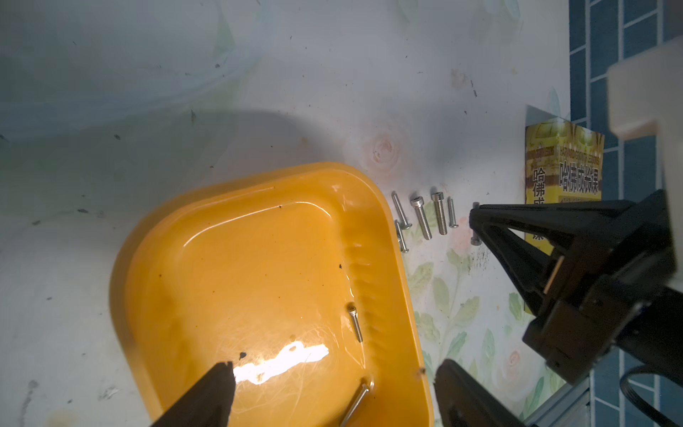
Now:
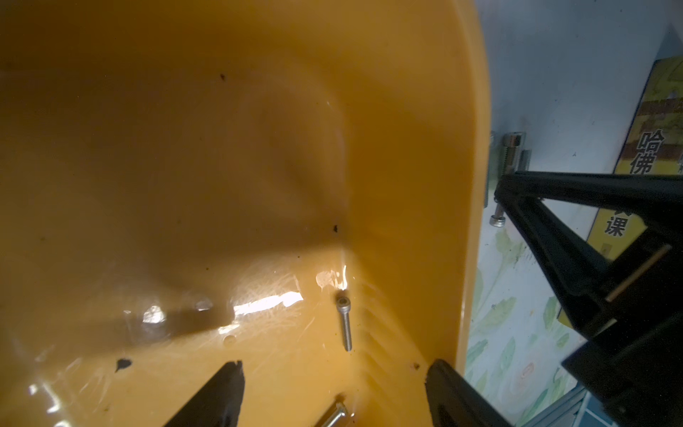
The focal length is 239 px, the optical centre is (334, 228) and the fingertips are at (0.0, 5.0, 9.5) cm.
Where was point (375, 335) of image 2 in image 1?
[376, 327]
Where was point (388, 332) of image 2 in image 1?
[384, 321]
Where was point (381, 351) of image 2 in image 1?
[382, 335]
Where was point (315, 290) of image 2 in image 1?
[334, 304]
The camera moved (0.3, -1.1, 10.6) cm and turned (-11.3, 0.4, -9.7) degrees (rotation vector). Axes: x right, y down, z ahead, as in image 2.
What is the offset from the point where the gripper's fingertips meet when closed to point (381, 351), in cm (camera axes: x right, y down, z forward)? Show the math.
In image 1: (382, 335)
Lens distortion: small
Corrected for the turn = (382, 335) rotated by (11.3, -0.4, 9.7) degrees = (364, 288)
Shift in y = 288 − 351 = -63 px
Pixels from centre = 288 − 228 = 60 px
Depth = (focal length × move down − pixels from centre × move ahead) / shift = (239 × (-1.1) − 60 × 10.6) / (-63) = (-262.9 − 636) / (-63) = -898.9 / (-63) = 14.3 cm
Right of the camera ≈ 2.9 cm
Down from the camera ≈ 6.8 cm
From the fingertips = (right, down, depth) − fingertips = (2.9, 6.8, 14.3) − (0.0, 5.0, 9.5) = (2.9, 1.8, 4.8) cm
Between the fingers? no
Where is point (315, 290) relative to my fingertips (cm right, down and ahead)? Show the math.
In image 1: (334, 304)
Lens distortion: small, but non-square pixels can throw off triangulation
Depth by eye ≈ 13.2 cm
Right of the camera ≈ -1.0 cm
Down from the camera ≈ 3.2 cm
From the fingertips = (right, down, depth) − fingertips = (-1.0, 3.2, 13.2) − (0.0, 5.0, 9.5) = (-1.0, -1.8, 3.7) cm
Between the fingers? no
